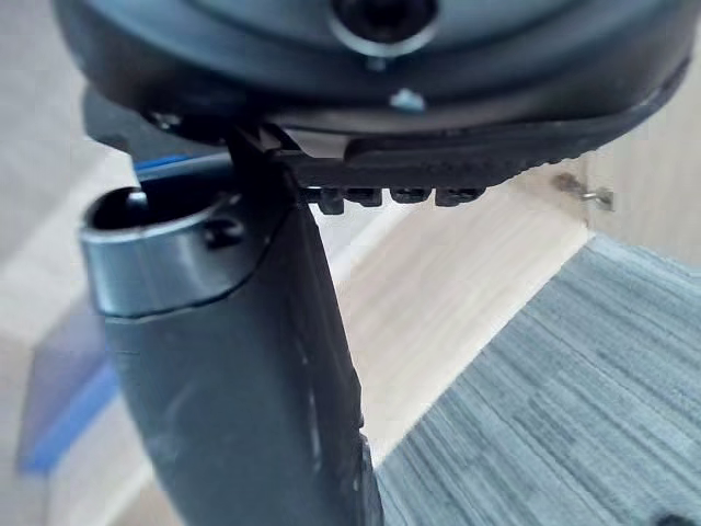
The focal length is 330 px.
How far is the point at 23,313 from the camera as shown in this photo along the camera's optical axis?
564mm

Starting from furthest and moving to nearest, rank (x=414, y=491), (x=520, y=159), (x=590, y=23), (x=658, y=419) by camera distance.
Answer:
(x=414, y=491)
(x=658, y=419)
(x=520, y=159)
(x=590, y=23)

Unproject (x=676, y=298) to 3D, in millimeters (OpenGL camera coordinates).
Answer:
(522, -51, -532)

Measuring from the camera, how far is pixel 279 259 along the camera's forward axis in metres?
0.063

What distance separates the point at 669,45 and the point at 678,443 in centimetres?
64.4

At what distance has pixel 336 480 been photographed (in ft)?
0.268

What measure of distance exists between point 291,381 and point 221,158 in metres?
0.044

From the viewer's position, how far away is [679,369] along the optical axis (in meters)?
0.491

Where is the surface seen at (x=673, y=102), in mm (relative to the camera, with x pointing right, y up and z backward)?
(316, 164, -322)

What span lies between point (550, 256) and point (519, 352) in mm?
189

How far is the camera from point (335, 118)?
0.054 metres

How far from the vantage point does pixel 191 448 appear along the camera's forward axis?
0.208 ft

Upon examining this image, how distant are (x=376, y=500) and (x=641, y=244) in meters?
0.644

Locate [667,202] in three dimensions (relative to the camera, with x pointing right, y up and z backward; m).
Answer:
(0.411, 0.086, -0.432)

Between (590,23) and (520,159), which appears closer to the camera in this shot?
(590,23)

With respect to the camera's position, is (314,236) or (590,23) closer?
(590,23)

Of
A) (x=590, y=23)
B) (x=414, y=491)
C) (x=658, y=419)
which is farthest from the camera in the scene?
(x=414, y=491)

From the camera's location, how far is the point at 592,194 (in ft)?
1.718

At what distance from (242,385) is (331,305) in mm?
28

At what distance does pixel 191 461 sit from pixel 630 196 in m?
0.602

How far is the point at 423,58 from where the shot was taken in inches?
1.86

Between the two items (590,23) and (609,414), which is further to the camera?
(609,414)

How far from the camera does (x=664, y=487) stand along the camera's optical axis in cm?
44.4
